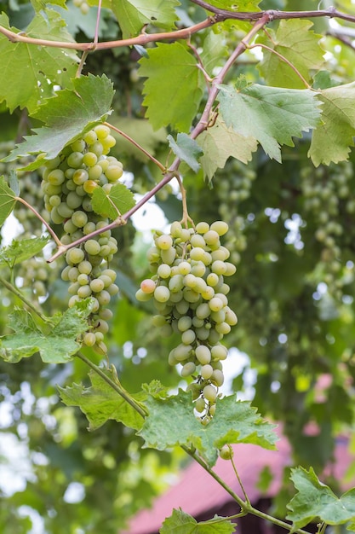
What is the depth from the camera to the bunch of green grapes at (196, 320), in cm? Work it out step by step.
Edge pixels: (199, 223), (204, 424)
Real size parallel to the image plane ≈ 19.8 cm
Size in pixels = √((204 - 199)² + (424 - 223)²) = 201 px
Focal length ≈ 1600 px
Depth = focal length × real size / size in pixels = 1600 × 19.8 / 201 = 157.6 cm
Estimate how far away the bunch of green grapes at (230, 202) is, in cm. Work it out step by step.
Edge pixels: (249, 164), (235, 264)
Real size parallel to the image plane ≈ 16.4 cm
Size in pixels = √((249 - 235)² + (264 - 164)²) = 101 px
Depth = focal length × real size / size in pixels = 1600 × 16.4 / 101 = 259.8 cm
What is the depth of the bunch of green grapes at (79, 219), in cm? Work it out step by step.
Edge pixels: (96, 125), (89, 347)
Real size parallel to the image plane ≈ 22.4 cm
Size in pixels = √((96 - 89)² + (347 - 125)²) = 222 px
Depth = focal length × real size / size in pixels = 1600 × 22.4 / 222 = 161.4 cm
